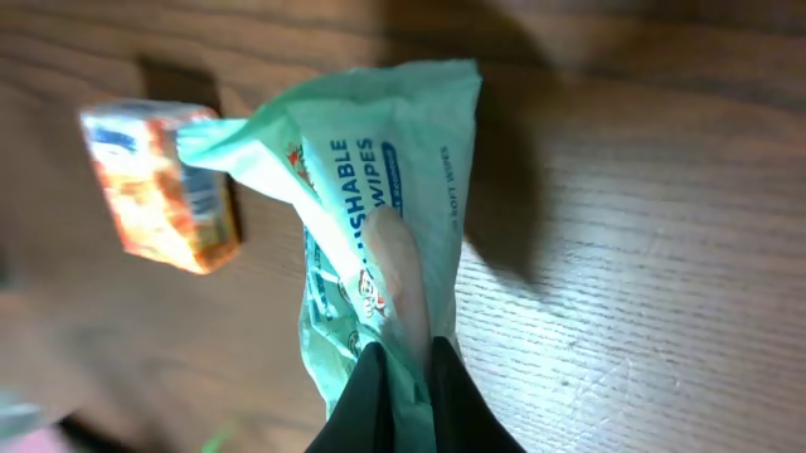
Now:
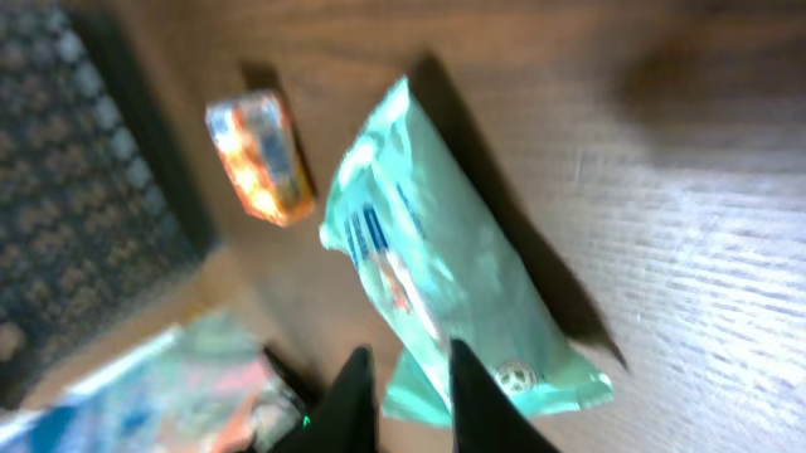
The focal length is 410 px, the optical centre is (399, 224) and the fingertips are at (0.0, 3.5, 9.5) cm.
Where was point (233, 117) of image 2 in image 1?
[148, 131]
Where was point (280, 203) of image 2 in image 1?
[196, 246]
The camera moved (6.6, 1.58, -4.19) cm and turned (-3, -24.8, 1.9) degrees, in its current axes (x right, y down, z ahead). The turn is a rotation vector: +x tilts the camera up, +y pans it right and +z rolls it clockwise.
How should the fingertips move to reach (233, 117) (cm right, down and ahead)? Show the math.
In image 1: (148, 131)
Lens distortion: small
Corrected for the turn = (148, 131) rotated by (3, 24.8, -1.9) degrees = (347, 128)
Disparity in x = 347 - 233 = 114 px
Pixels from centre = 347 - 399 = -52 px
Depth = (focal length * move right - pixels from centre * move ahead) / disparity = (410 * 6.6 - (-52) * (-4.19)) / 114 = (2706 - 217.88) / 114 = 2488.12 / 114 = 21.8 cm
Right of the camera = (x - centre x) * depth / focal length = (233 - 399) * 21.8 / 410 = -8.8 cm
Down from the camera = (y - centre y) * depth / focal length = (117 - 224) * 21.8 / 410 = -5.7 cm
From the fingertips = (right, down, depth) - fingertips = (-8.8, -5.7, 21.8) - (0.0, 3.5, 9.5) = (-8.8, -9.2, 12.3) cm
Would closing now pinch that exact spot? no
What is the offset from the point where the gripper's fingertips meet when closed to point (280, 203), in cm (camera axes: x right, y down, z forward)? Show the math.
In image 1: (196, 246)
Lens distortion: small
Corrected for the turn = (196, 246) rotated by (3, 24.8, -1.9) degrees = (389, 226)
Disparity in x = 389 - 280 = 109 px
Pixels from centre = 389 - 399 = -10 px
Depth = (focal length * move right - pixels from centre * move ahead) / disparity = (410 * 6.6 - (-10) * (-4.19)) / 109 = (2706 - 41.9) / 109 = 2664.1 / 109 = 24.4 cm
Right of the camera = (x - centre x) * depth / focal length = (280 - 399) * 24.4 / 410 = -7.1 cm
Down from the camera = (y - centre y) * depth / focal length = (203 - 224) * 24.4 / 410 = -1.2 cm
From the fingertips = (right, down, depth) - fingertips = (-7.1, -1.2, 24.4) - (0.0, 3.5, 9.5) = (-7.1, -4.7, 14.9) cm
Would closing now pinch that exact spot? no
